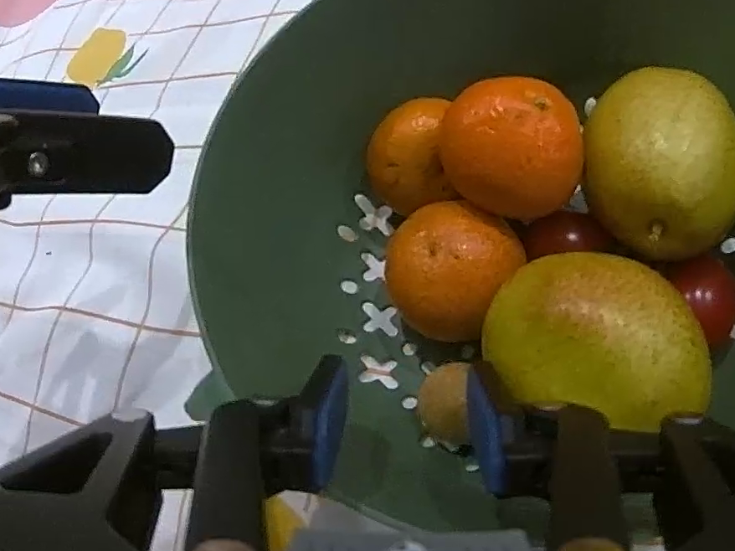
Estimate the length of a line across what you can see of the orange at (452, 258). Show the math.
Real size ≈ 4.4 cm
Endpoints: (411, 326), (482, 210)
Size in the image = √((482 - 411)² + (326 - 210)²) = 136 px
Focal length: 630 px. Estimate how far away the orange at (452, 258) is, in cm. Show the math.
Distance from the camera = focal length × real size / size in the image = 630 × 4.4 / 136 = 20.4 cm
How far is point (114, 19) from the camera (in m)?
0.40
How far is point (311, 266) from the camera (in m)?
0.22
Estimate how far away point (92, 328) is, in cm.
25.6
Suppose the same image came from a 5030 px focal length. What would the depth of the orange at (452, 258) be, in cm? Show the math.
Distance from the camera = focal length × real size / size in the image = 5030 × 4.4 / 136 = 162.7 cm
